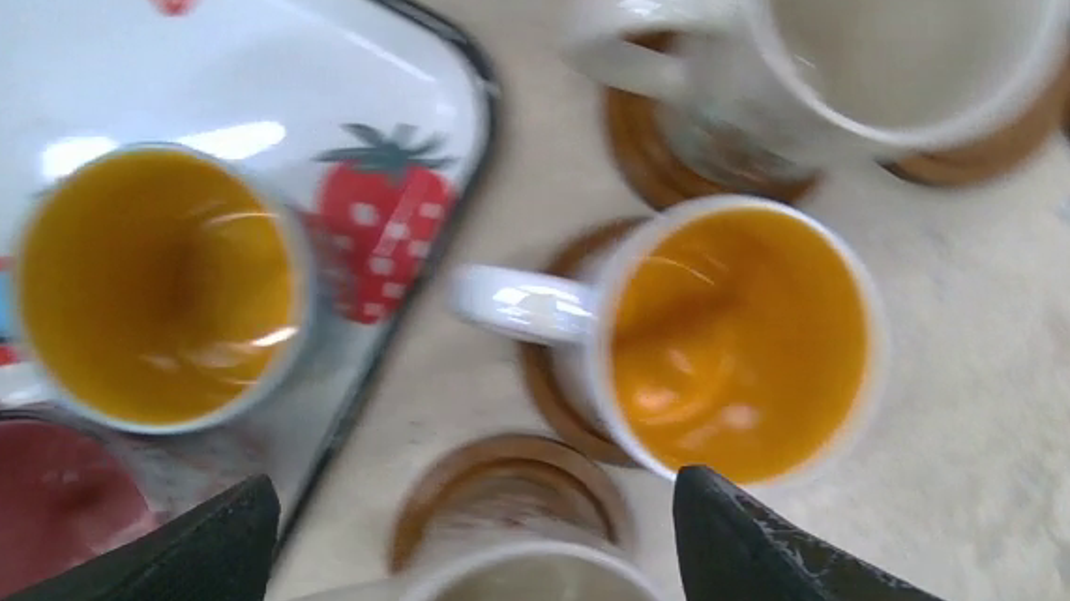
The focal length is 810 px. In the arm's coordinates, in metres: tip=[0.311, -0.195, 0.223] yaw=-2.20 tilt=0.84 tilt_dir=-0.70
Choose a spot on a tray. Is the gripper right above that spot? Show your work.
Tray: at (100, 19)
Going straight down, the gripper lands at: (469, 406)
Error right in the picture ≈ -0.156 m
Error up in the picture ≈ 0.163 m
Picture right, in the arm's axes = (cos(yaw), sin(yaw)) = (cos(-2.20), sin(-2.20)) = (-0.589, -0.808)
Picture up, in the arm's axes = (-sin(yaw), cos(yaw)) = (0.808, -0.589)
Move = error right · picture right + error up · picture up = -0.156 · (-0.589, -0.808) + 0.163 · (0.808, -0.589) = (0.224, 0.030) m
Goal = tip + move = (0.311, -0.195) + (0.224, 0.030) = (0.535, -0.165) m
Distance to move = √(0.224² + 0.030²) = 0.226 m
Lined up (within 0.02 m)? 0.226 ≥ 0.02, so no
